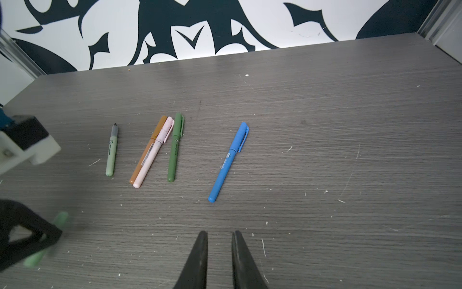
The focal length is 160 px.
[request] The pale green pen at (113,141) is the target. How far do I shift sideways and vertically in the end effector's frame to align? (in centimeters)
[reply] Left by 20.3cm / down by 4.4cm.
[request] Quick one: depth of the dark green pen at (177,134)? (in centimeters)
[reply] Around 29.6cm.
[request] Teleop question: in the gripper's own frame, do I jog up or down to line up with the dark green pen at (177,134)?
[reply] Down.
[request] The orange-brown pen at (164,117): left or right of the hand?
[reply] Left.
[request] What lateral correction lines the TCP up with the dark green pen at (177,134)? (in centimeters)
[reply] Left by 7.6cm.
